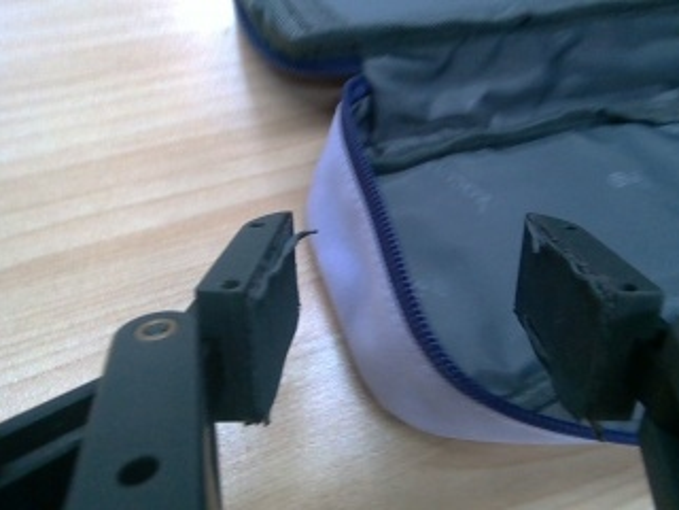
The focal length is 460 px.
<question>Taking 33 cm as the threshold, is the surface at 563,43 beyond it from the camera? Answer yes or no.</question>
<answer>no</answer>
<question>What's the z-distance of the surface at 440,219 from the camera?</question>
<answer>approximately 15.8 cm</answer>
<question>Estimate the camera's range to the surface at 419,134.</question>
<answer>approximately 17.1 cm</answer>
